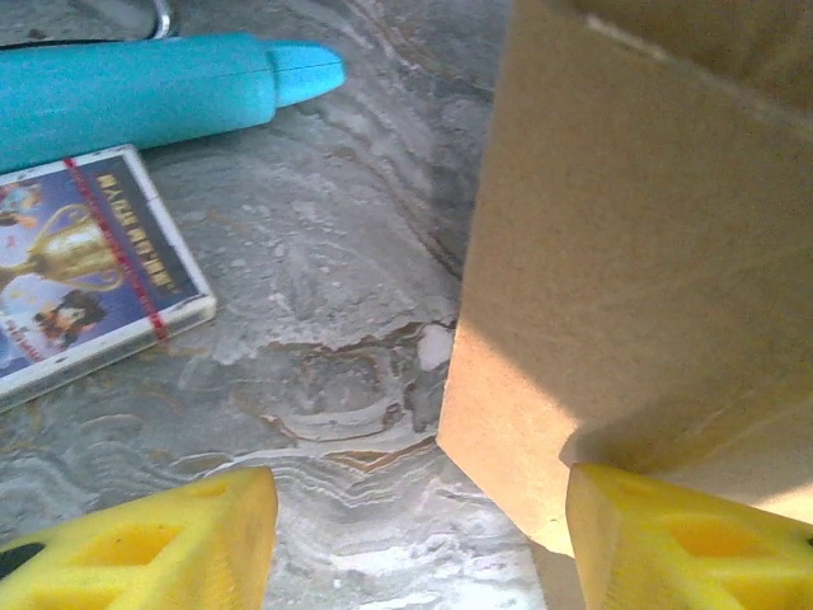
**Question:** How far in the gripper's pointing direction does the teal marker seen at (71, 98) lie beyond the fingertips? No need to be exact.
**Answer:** Approx. 9 cm

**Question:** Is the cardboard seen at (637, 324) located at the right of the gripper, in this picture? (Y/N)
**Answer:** Y

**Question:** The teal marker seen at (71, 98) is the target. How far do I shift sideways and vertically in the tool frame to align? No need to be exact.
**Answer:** 10 cm to the left, 6 cm up

